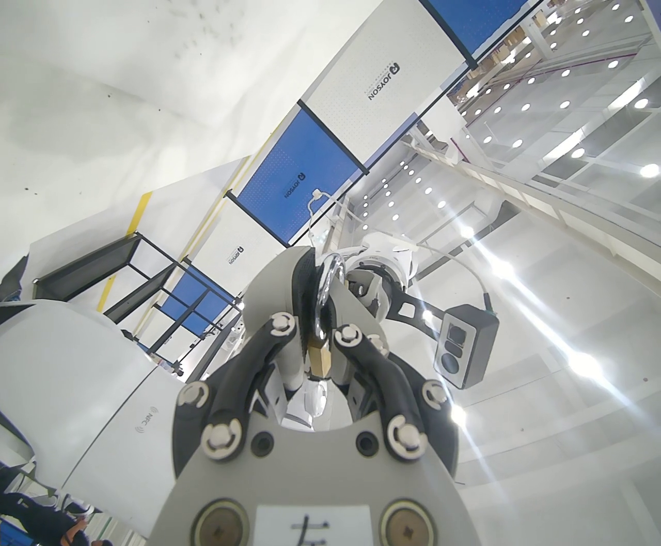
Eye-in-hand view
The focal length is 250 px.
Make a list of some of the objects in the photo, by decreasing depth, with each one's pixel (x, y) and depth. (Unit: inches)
1. blue partition panel: [188, 289], 173.1 in
2. white partition panel: [238, 247], 148.4 in
3. blue partition panel: [304, 159], 116.5 in
4. white partition panel: [400, 55], 90.5 in
5. blue partition panel: [474, 22], 80.8 in
6. black metal rack: [69, 281], 60.3 in

